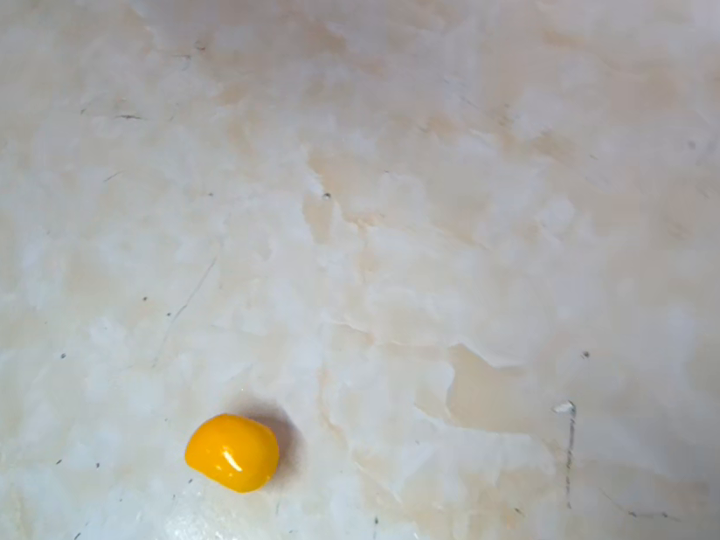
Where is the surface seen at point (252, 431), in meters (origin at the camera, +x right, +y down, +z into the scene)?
(-0.042, 0.060, 0.240)

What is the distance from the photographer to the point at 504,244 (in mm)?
257

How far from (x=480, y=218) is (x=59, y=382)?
8.63 inches

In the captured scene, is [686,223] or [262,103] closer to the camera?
[686,223]

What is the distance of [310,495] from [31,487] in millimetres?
138

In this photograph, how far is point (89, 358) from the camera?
0.303 meters

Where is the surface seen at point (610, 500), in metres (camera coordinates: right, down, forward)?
(0.090, 0.077, 0.207)

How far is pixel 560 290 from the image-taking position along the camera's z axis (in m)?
0.242

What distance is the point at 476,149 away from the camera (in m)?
0.280

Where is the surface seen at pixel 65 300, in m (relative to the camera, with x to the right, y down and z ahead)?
(-0.154, 0.014, 0.322)

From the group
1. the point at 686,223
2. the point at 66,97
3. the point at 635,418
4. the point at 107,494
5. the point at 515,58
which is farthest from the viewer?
the point at 66,97

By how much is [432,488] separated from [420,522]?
1.2 centimetres

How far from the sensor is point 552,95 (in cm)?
28.0

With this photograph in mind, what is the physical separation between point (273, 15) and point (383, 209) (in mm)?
156

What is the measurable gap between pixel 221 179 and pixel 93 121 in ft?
0.363

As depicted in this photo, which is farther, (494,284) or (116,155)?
(116,155)

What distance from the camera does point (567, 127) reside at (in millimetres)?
271

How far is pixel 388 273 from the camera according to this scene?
26.9cm

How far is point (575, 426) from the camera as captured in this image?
0.721ft

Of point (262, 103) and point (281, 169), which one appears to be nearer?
point (281, 169)

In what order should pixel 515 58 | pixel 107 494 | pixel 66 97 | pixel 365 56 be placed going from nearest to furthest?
pixel 107 494 → pixel 515 58 → pixel 365 56 → pixel 66 97

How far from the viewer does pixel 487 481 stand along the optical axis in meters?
0.222

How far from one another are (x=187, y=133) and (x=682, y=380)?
28.0 centimetres
